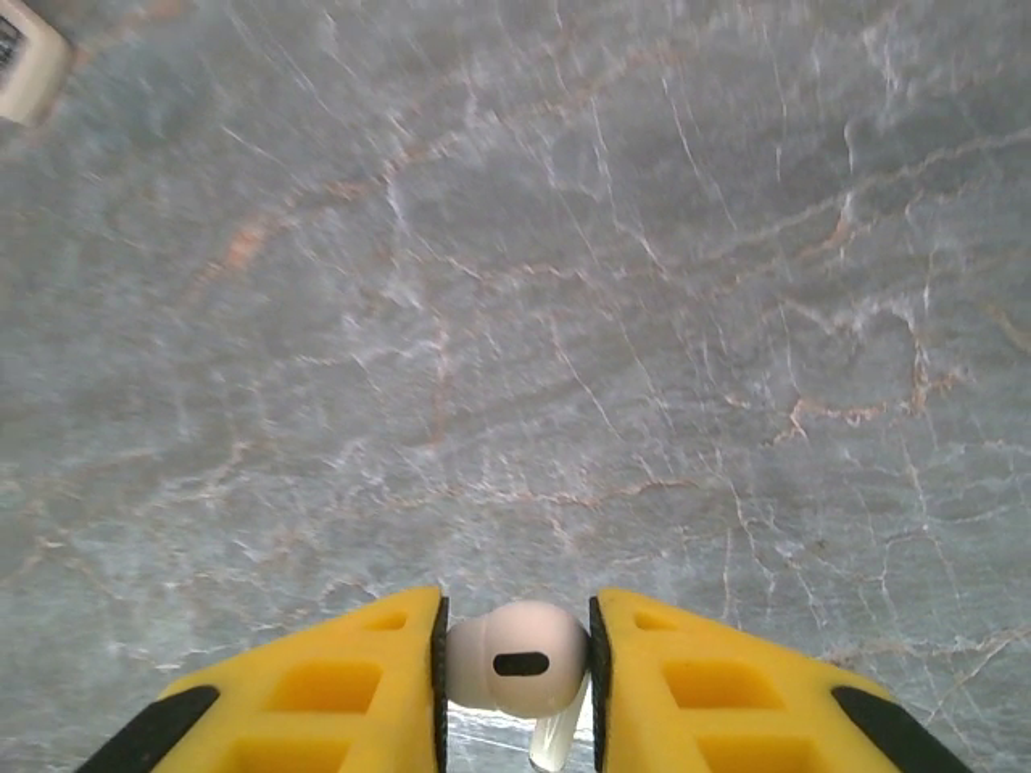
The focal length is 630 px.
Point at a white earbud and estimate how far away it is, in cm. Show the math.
Location: (517, 659)
Edge pixels: (516, 603), (516, 715)
Size in pixels = 715 − 603 = 112 px
Physical size ≈ 1.4 cm
Depth = focal length × physical size / size in pixels = 630 × 1.4 / 112 = 7.9 cm
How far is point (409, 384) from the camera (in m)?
0.207
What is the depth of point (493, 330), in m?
0.199
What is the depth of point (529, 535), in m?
0.196
